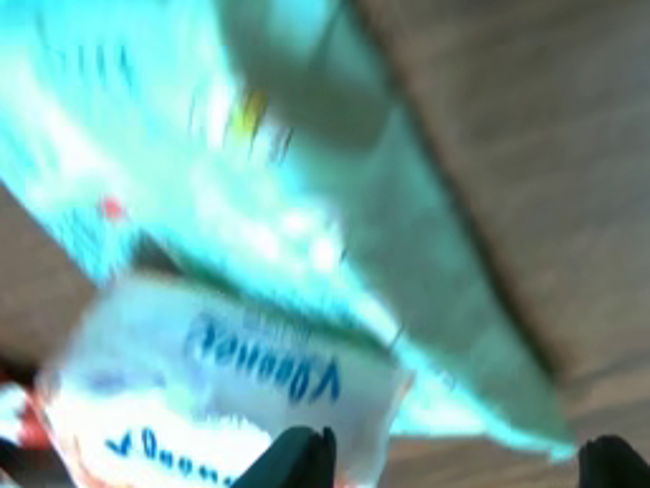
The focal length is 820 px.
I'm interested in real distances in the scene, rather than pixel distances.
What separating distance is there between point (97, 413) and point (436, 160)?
0.216ft

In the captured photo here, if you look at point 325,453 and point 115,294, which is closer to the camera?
point 325,453

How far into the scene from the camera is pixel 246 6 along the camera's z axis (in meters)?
0.10

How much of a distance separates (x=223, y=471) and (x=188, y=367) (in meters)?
0.02

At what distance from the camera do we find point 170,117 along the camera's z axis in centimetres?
10.7

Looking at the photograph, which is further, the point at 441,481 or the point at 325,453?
the point at 441,481

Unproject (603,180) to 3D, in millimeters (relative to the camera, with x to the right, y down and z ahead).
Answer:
(45, -10, 127)

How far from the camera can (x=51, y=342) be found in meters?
0.24

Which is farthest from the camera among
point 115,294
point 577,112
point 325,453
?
point 115,294

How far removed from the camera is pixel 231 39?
99 millimetres

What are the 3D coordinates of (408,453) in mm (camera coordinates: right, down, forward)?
(22, 53, 212)

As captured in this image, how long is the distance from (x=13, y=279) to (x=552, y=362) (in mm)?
134

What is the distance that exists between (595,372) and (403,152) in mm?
68

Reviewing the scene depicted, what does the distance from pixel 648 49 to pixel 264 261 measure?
64 millimetres

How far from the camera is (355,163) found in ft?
0.38

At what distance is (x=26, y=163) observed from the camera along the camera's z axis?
0.14 metres

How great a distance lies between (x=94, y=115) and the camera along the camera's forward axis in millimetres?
115

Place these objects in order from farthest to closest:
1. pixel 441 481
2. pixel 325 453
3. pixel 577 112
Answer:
pixel 441 481 → pixel 577 112 → pixel 325 453

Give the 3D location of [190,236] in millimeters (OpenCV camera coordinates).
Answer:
(-20, -1, 131)

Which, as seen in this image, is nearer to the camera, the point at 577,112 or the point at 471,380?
the point at 577,112

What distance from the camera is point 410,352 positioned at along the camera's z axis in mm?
132

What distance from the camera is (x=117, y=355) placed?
13.4 centimetres

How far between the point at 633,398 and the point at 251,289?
8.4 centimetres
